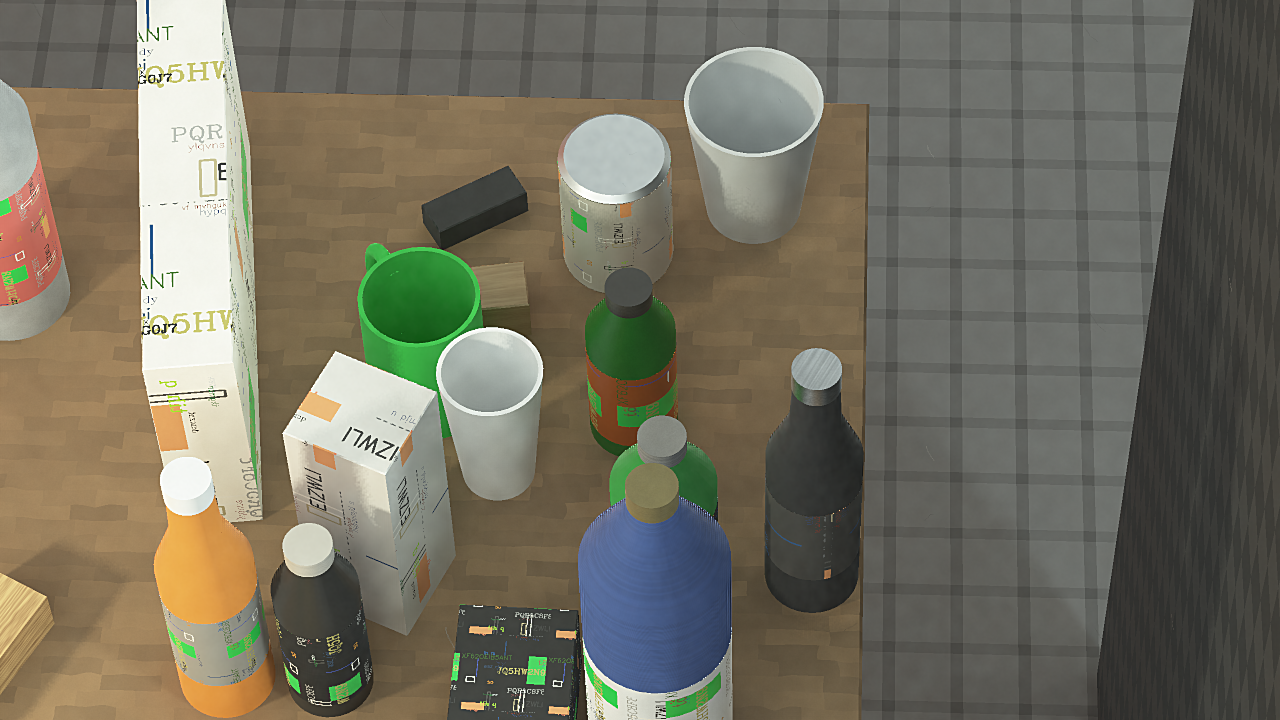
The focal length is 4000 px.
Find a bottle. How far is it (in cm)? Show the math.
Location: (211, 598)
Opposite edges: (160, 598), (257, 575)
Apparent span = √((257 − 160)² + (598 − 575)²) = 100 px
Real span ≈ 6.0 cm
Depth = focal length × real span / apparent span = 4000 × 6.0 / 100 = 240.0 cm
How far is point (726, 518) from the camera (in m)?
2.577
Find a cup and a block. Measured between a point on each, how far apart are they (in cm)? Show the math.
Cup: pixel (493, 408), depth ≈ 258.4 cm
Block: pixel (504, 296), depth ≈ 263.5 cm
Offset in the image plane ≈ 7.3 cm
Depth offset = 263.5 − 258.4 = 5.1 cm
Total distance = √(offset in the image plane² + depth offset²) = √(7.3² + 5.1²) = 8.9 cm
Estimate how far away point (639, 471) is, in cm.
222.9
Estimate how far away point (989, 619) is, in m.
3.456
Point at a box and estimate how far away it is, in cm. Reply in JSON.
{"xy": [198, 249], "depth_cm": 248.2}
